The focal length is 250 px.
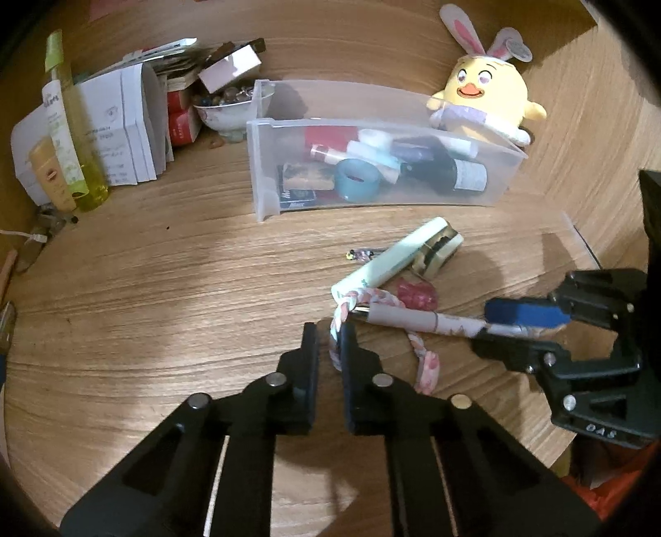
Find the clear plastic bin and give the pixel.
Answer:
(264, 165)

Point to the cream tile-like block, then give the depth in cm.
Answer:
(438, 252), 14.7 cm

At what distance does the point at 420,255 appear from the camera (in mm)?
156

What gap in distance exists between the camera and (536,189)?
12.06 inches

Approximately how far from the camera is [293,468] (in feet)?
0.285

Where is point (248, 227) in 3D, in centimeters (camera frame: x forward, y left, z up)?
(17.9, 6.1, 3.0)

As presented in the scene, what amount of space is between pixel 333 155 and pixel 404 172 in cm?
6.1

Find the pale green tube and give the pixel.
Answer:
(390, 258)

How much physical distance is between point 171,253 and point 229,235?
46mm

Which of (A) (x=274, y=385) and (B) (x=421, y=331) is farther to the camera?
(B) (x=421, y=331)

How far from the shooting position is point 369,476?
0.086 meters

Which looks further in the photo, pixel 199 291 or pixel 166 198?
pixel 166 198

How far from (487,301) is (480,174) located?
128 millimetres

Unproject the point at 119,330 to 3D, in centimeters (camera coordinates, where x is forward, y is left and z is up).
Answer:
(11.4, 13.2, -3.9)

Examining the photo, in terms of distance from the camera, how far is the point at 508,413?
0.342ft

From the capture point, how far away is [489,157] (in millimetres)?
179

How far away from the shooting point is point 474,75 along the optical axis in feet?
0.831

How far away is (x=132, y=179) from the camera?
19.9 centimetres

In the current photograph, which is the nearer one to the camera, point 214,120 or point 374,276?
point 374,276
